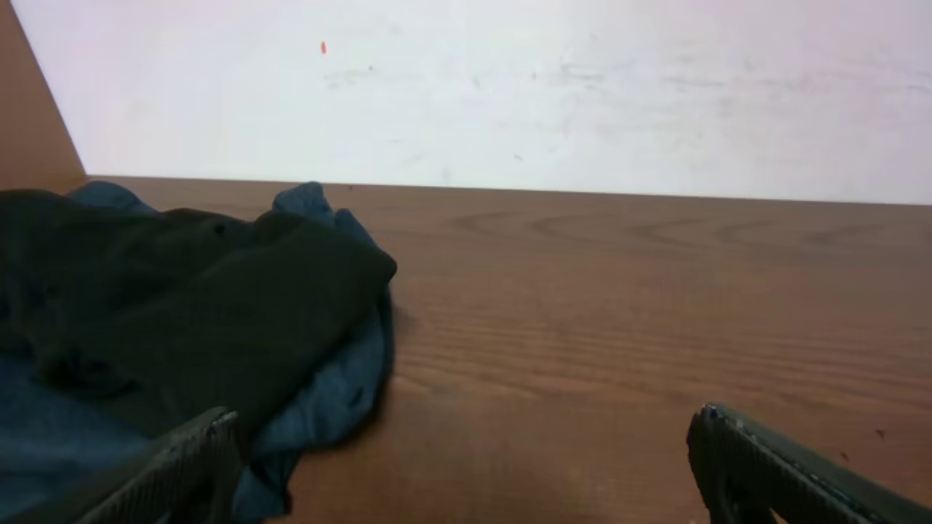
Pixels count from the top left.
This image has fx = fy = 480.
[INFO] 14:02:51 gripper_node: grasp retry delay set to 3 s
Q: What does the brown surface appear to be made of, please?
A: Wood, or a wood-look laminate
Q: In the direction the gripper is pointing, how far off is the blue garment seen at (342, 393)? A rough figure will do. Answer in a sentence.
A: It's 12 cm.
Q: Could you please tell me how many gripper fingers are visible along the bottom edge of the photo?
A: Two gripper fingers are visible.
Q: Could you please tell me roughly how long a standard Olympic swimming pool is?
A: A standard Olympic swimming pool is 50 metres long.
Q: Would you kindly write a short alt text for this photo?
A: A robot gripper's view of dark and blue fabric piled on the left of a brown wood-grain surface, with a white wall behind.
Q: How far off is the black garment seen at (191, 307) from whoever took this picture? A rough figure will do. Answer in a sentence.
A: That's 24 cm.
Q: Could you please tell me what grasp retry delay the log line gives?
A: 3 s
